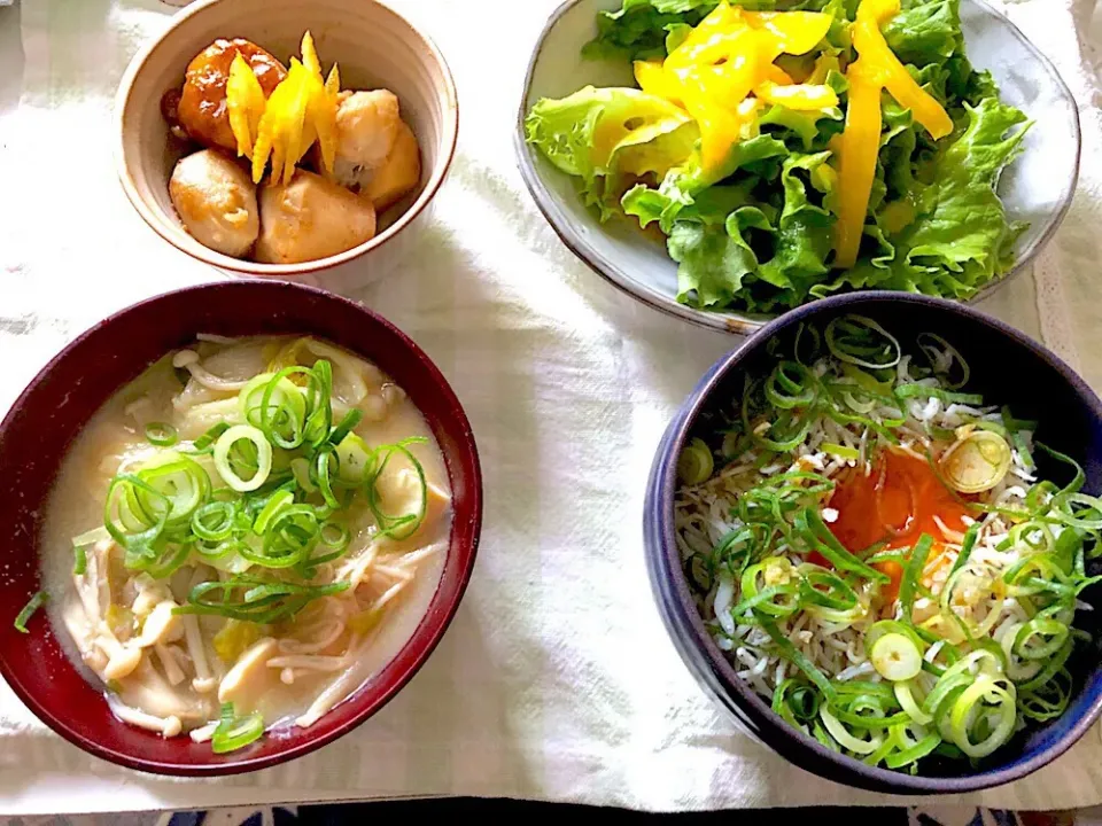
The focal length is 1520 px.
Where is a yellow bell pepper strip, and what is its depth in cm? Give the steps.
Pixel: (855, 162)
Edges: (846, 267), (860, 61)
Size in the image = sqrt((860 - 846)^2 + (267 - 61)^2) = 206 px
Actual size ≈ 5.2 cm
Depth = focal length * actual size / size in the image = 1520 * 5.2 / 206 = 38.4 cm
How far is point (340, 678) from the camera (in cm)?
33.3
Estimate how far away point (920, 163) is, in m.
0.40
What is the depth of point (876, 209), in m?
0.39
